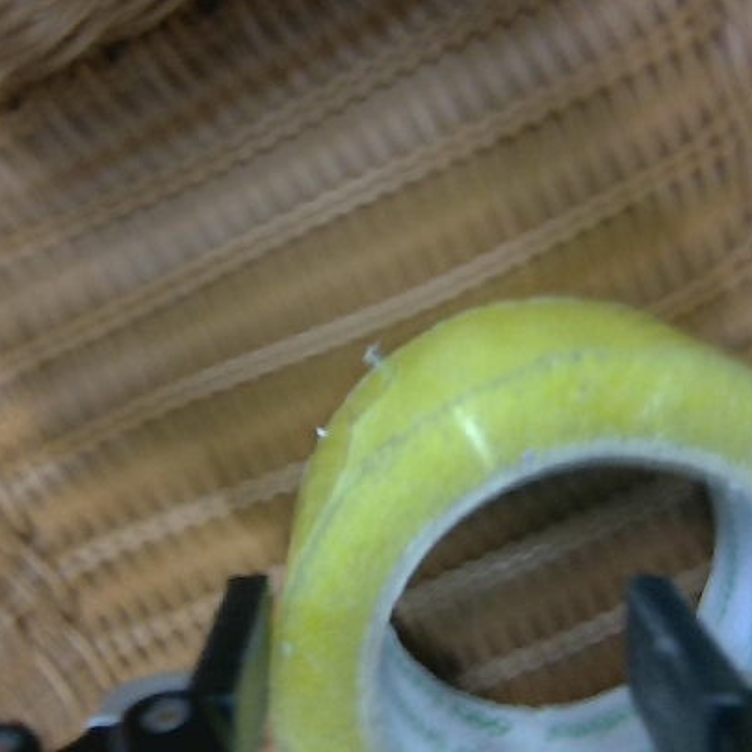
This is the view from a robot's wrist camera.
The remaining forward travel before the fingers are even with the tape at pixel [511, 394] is 0.6 cm.
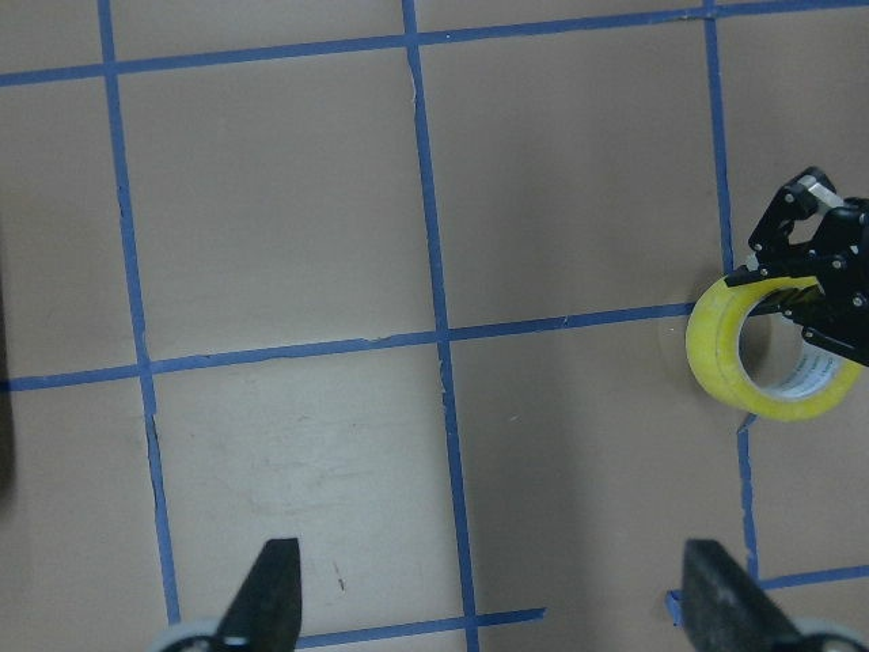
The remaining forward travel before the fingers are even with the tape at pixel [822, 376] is 31.1 cm.
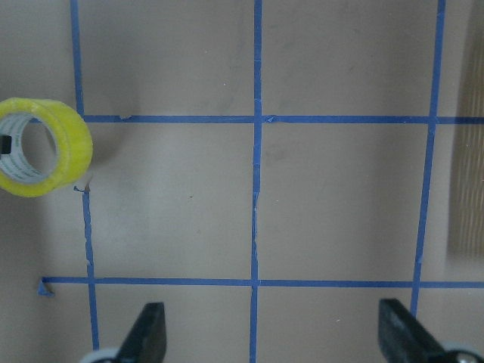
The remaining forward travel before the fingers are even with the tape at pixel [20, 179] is 25.1 cm.
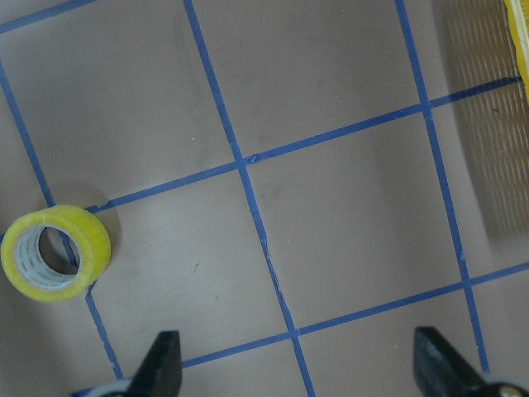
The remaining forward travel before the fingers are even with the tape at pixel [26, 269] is 30.1 cm.
